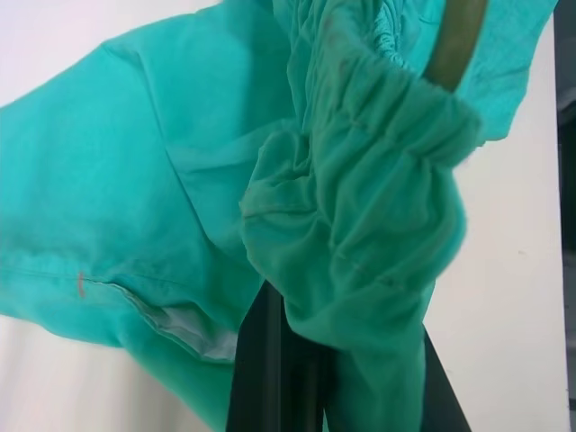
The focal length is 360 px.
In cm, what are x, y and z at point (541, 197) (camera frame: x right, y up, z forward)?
(13.1, 1.1, 18.1)

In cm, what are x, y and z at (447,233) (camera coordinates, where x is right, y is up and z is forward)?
(2.9, -0.3, 6.4)

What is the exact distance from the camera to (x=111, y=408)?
154mm

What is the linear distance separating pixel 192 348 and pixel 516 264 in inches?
6.15

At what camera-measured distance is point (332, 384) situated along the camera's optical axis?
64 mm

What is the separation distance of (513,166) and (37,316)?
243 millimetres

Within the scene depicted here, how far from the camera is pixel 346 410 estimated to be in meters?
0.063

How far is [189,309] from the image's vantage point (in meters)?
0.150

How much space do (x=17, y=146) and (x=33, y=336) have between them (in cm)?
9.5

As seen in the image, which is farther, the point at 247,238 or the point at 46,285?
the point at 46,285

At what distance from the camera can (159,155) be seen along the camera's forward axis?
173 mm

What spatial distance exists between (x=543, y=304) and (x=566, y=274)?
20 millimetres

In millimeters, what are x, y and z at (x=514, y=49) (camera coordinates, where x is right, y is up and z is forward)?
(107, 80, 166)

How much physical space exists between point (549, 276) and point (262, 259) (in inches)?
6.65

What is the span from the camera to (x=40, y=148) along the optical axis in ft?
0.583

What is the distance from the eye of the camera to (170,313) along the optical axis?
15.0 centimetres

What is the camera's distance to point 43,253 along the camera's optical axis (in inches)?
6.42

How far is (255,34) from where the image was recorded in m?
0.178

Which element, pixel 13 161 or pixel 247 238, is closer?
pixel 247 238

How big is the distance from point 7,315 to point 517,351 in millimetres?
235
